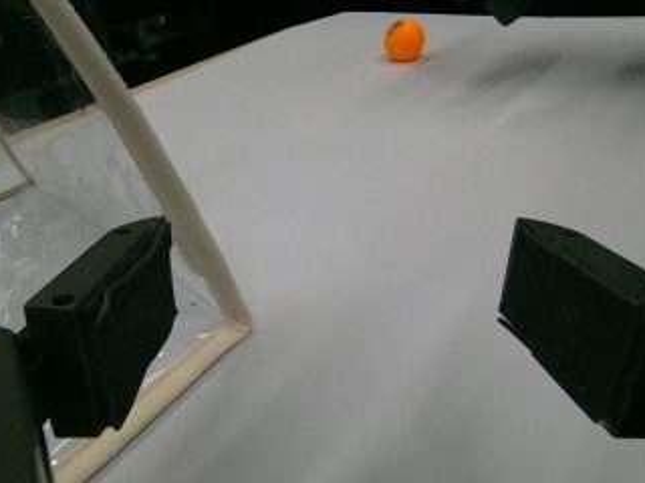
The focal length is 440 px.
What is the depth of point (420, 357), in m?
0.169
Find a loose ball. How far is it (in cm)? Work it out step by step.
Pixel: (404, 39)
Edges: (383, 40), (424, 40)
Size in pixels = 424 - 383 = 41 px
True size ≈ 4.0 cm
Distance = focal length * true size / size in pixels = 440 * 4.0 / 41 = 42.9 cm
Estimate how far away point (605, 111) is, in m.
0.317
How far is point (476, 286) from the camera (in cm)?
19.5
